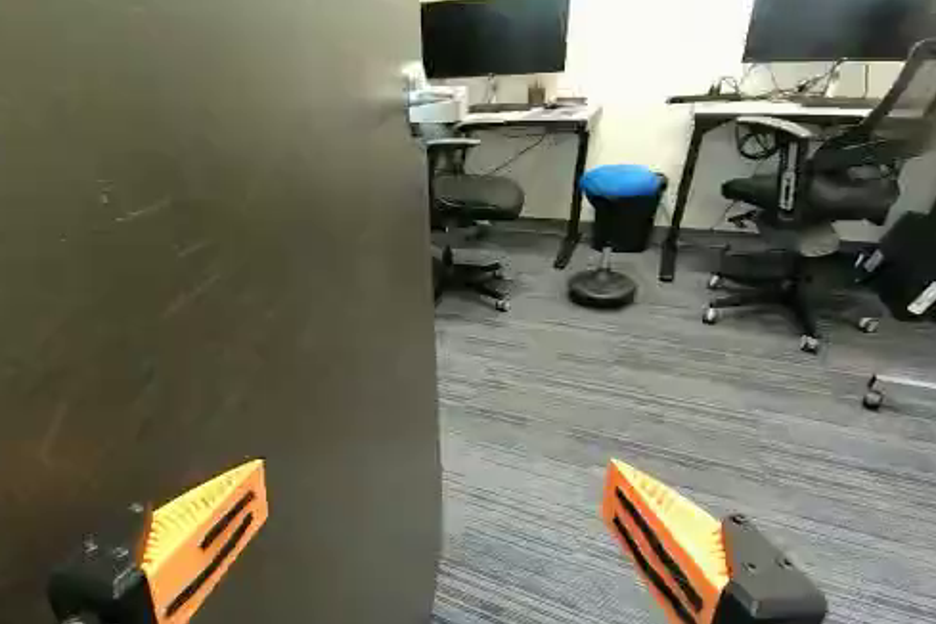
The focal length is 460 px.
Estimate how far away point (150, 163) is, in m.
0.16
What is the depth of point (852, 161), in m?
1.49
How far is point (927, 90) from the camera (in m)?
1.32
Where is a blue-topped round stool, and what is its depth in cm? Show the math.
Position in the image: (623, 194)
Endpoints: (589, 305), (628, 165)
Apparent size = √((628 − 589)² + (305 − 165)²) = 145 px
True size ≈ 59.9 cm
Depth = focal length × true size ÷ apparent size = 460 × 59.9 ÷ 145 = 190.0 cm
